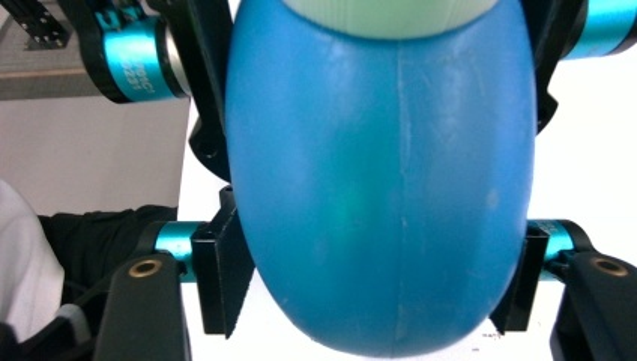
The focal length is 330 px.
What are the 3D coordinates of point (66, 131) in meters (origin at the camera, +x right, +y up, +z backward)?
(-0.935, 0.180, -1.207)

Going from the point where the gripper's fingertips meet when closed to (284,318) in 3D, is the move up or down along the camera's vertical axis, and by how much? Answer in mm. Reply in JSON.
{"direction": "down", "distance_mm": 97}

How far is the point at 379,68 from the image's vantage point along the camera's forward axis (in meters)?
0.041

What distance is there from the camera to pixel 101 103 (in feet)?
4.143

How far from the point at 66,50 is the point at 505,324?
1.885 metres

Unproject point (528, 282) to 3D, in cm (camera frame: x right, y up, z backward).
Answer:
(4.4, -2.1, -6.8)

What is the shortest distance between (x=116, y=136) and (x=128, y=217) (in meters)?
0.890

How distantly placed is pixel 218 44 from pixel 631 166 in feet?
1.235

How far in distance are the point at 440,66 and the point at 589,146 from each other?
13.82 inches

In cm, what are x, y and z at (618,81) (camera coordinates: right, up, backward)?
(30.8, 10.1, -33.3)

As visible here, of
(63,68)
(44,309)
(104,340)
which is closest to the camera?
(104,340)

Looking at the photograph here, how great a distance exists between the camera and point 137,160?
3.703 ft

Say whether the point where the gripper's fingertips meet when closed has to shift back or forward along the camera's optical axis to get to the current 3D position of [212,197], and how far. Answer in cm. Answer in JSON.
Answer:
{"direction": "forward", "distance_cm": 18.2}

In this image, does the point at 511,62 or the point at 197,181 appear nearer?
the point at 511,62

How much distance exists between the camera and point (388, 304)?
0.167ft

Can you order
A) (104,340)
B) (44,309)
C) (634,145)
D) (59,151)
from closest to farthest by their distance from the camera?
1. (104,340)
2. (634,145)
3. (44,309)
4. (59,151)

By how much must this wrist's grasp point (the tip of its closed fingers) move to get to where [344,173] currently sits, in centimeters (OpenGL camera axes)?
(-0.5, 0.7, 6.8)

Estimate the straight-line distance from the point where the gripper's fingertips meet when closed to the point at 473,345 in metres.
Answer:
0.192

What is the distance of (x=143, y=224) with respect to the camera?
0.439 metres

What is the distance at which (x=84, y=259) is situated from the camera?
39.1 cm

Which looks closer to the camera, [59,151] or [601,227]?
[601,227]

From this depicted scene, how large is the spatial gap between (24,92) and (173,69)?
5.732ft

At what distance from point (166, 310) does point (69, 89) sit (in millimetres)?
1655

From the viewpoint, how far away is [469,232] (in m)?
0.047

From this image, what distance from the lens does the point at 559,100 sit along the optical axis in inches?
12.84

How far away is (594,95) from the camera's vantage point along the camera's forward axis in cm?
32.7
